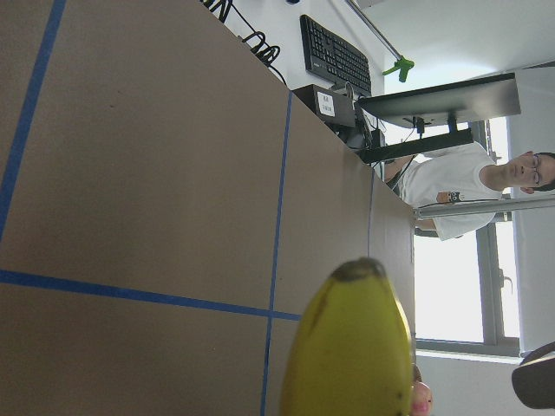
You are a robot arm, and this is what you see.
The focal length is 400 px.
Comparing the spot at pixel (x=28, y=76) and the spot at pixel (x=447, y=125), the more distant object is the spot at pixel (x=447, y=125).
Comparing the spot at pixel (x=167, y=48) and the spot at pixel (x=134, y=264), the more distant object is the spot at pixel (x=167, y=48).
Comparing the spot at pixel (x=298, y=48) and the spot at pixel (x=271, y=238), the more distant object is the spot at pixel (x=298, y=48).
The estimated distance from the spot at pixel (x=167, y=48) to the spot at pixel (x=271, y=238) is 0.31 m.
The spot at pixel (x=35, y=19) sits 0.36 m from the camera.
In the real scene, the spot at pixel (x=35, y=19) and the spot at pixel (x=28, y=76) are separated by 0.06 m, point to point.
distance from the spot at pixel (x=134, y=264) to the spot at pixel (x=447, y=125) is roughly 0.95 m
